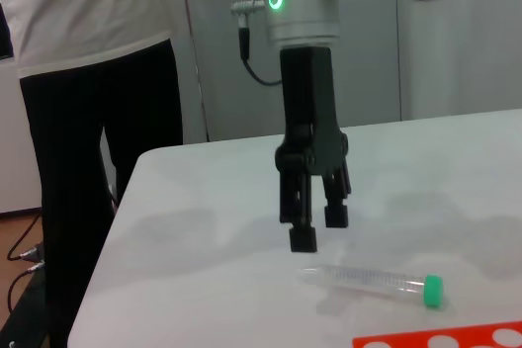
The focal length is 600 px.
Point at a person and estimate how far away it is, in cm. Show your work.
Position in the image: (89, 72)
Edge pixels: (26, 111), (178, 89)
Apparent span = √((178 − 26)² + (111 − 89)²) = 154 px
Physical span ≈ 27.9 cm
Depth = focal length × physical span / apparent span = 600 × 27.9 / 154 = 108.7 cm
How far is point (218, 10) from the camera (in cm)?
196.6
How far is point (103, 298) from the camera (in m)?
0.490
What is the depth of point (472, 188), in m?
0.640
